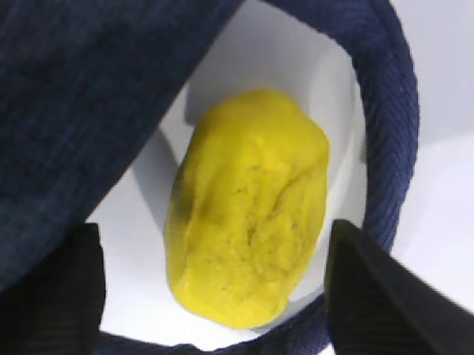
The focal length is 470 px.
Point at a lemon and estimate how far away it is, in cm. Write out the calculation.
Position in the image: (247, 208)
Edges: (212, 319), (282, 94)
Span in pixels = sqrt((282 - 212)^2 + (319 - 94)^2) = 236 px
Physical span ≈ 6.5 cm
Depth = focal length * physical span / span in pixels = 470 * 6.5 / 236 = 12.9 cm
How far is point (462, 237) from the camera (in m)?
0.157
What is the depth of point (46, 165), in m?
0.110
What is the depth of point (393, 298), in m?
0.084
